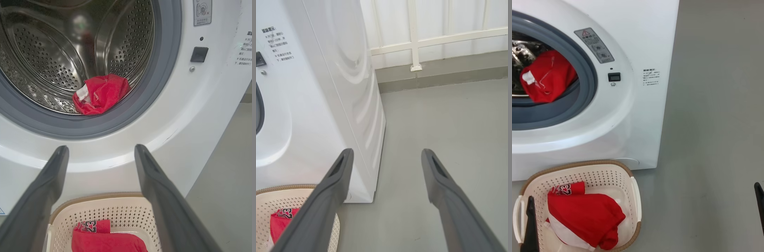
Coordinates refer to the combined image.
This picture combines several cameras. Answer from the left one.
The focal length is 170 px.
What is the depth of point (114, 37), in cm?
59.3
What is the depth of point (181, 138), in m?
0.339
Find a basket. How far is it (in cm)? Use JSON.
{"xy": [101, 210], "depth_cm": 44.8}
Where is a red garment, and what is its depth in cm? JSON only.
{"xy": [101, 93], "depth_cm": 37.9}
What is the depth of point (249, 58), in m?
0.252
